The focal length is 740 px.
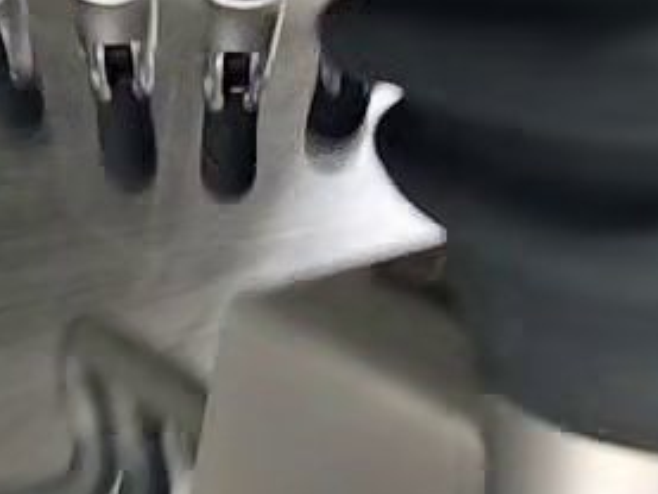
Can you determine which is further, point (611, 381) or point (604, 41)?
point (611, 381)

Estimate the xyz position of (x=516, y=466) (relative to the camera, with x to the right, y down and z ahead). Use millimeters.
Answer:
(27, 32, 116)

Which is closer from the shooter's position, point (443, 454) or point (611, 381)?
point (611, 381)

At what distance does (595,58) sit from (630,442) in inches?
2.16

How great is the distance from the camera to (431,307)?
0.276 metres

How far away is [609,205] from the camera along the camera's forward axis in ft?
0.230

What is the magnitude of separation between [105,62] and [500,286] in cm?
12.4

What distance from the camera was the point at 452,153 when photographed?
0.081 meters

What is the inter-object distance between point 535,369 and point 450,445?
0.149 metres

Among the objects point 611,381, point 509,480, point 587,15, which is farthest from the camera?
point 509,480

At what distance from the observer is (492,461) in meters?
0.128

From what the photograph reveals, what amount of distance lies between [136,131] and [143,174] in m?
0.021

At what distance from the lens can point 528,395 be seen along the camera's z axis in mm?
96

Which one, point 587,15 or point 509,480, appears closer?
point 587,15

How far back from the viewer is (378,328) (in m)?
0.262

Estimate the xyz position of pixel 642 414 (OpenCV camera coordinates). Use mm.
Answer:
(35, 19, 90)

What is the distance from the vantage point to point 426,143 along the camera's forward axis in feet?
0.282

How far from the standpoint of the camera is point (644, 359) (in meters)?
0.083

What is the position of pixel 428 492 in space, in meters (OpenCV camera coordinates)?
(0.029, 0.075, 0.238)

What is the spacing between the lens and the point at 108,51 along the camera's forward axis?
0.167m

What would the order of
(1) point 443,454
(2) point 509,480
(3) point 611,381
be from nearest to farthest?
(3) point 611,381
(2) point 509,480
(1) point 443,454

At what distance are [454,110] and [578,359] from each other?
32 millimetres

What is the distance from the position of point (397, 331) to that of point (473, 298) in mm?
171
